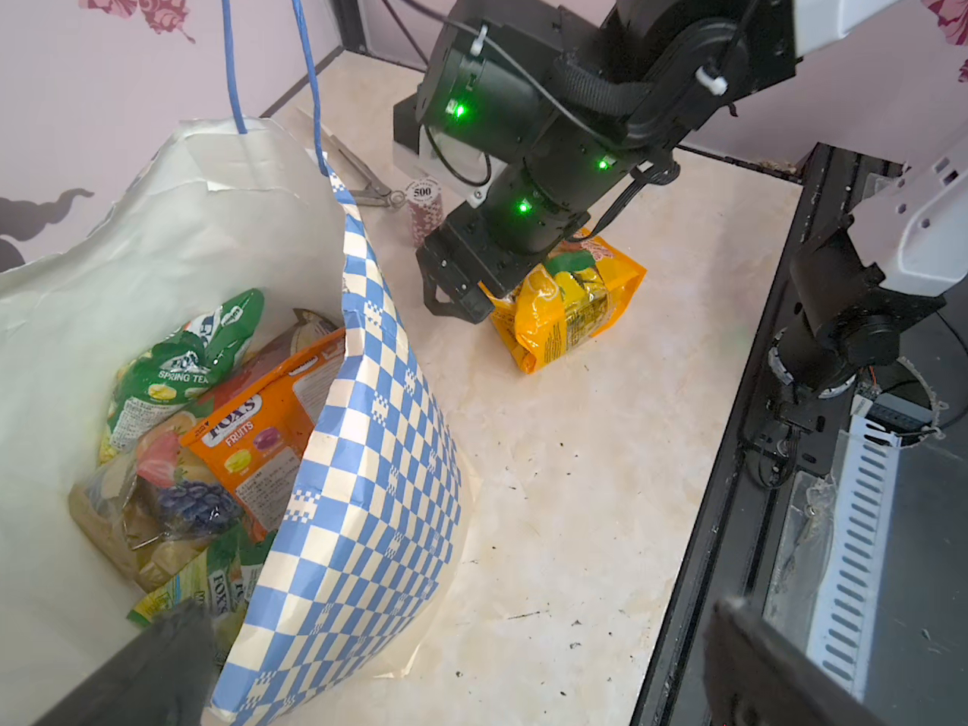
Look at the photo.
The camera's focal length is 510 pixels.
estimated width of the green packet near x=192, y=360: 0.046 m
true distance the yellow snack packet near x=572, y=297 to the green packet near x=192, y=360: 0.316 m
